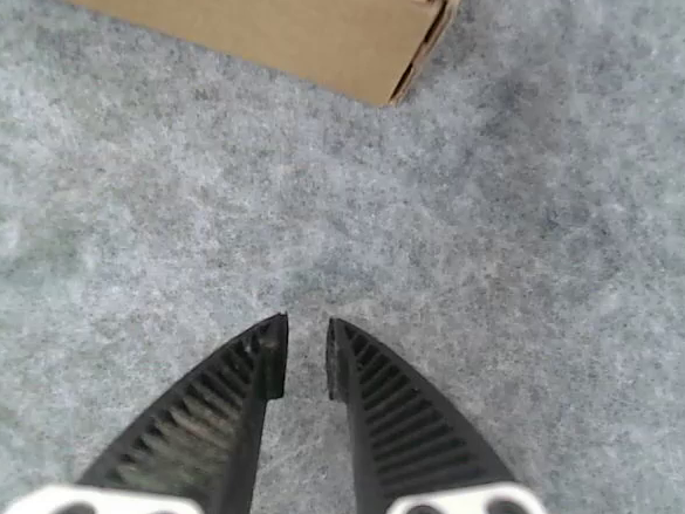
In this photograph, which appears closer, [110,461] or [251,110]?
[110,461]

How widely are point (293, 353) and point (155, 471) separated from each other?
76mm

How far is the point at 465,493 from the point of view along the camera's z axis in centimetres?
7.7

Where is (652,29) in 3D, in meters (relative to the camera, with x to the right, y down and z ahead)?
(0.103, -0.075, 0.173)

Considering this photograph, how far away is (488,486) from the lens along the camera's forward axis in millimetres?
80

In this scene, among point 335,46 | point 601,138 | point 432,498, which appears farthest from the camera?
point 601,138

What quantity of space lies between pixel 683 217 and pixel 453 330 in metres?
0.082

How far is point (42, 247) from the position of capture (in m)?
0.153

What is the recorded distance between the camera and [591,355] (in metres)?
0.161

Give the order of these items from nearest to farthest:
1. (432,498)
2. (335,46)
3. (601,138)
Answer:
(432,498) < (335,46) < (601,138)

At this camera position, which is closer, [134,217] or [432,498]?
[432,498]

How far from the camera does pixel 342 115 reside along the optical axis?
163 millimetres

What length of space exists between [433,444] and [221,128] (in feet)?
0.364

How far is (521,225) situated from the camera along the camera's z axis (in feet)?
0.542

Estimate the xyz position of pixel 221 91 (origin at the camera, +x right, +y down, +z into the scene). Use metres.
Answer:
(-0.037, -0.050, 0.160)

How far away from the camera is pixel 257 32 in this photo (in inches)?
5.58

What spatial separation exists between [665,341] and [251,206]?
0.439 ft

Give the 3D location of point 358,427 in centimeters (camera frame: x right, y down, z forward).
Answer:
(0.3, 3.1, 9.7)

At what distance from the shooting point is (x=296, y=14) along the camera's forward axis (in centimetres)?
12.8

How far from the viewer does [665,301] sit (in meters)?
0.165

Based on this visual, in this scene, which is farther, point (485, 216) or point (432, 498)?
point (485, 216)

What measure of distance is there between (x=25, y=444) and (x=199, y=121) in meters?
0.102

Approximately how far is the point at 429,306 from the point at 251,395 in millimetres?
73
